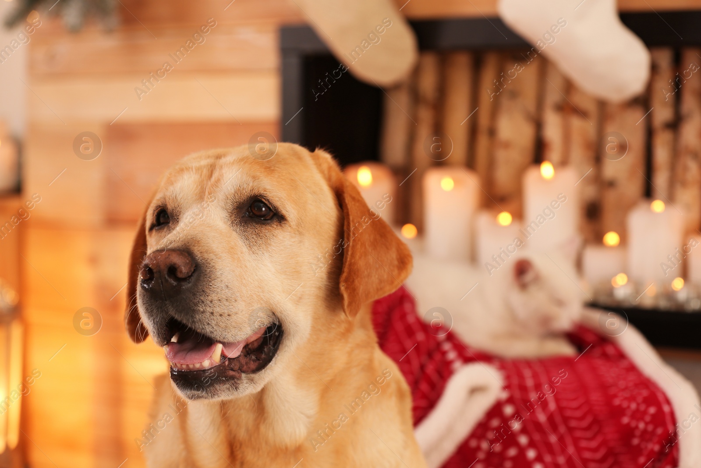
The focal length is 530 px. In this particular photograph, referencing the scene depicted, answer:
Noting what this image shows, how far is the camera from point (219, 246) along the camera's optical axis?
0.90 m

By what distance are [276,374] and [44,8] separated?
189 centimetres

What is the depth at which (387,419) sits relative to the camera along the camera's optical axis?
102cm

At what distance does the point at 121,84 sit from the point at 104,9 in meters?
0.29

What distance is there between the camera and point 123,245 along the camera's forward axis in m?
2.19

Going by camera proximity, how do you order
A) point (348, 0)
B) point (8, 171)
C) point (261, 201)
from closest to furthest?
point (261, 201), point (348, 0), point (8, 171)

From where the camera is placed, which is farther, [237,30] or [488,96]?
[488,96]

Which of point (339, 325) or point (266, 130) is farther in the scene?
point (266, 130)

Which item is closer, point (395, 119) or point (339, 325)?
point (339, 325)

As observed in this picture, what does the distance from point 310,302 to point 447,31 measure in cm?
133

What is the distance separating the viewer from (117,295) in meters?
2.18

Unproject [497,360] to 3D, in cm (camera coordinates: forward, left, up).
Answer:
(181, -51, -44)

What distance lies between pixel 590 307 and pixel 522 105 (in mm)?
977

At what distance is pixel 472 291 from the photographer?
207 centimetres

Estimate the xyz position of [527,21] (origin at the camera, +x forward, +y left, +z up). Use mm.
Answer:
(1617, -544, 653)

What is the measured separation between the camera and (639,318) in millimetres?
2109

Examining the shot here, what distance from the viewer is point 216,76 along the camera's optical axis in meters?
2.06

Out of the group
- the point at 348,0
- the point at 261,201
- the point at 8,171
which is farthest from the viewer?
the point at 8,171

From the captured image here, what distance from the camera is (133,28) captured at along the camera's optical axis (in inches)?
84.4

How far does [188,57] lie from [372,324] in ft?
4.87

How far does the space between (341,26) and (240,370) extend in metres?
1.20

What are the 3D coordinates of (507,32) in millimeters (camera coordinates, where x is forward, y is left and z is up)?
(1855, -555, 710)

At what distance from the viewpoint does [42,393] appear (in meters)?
2.29
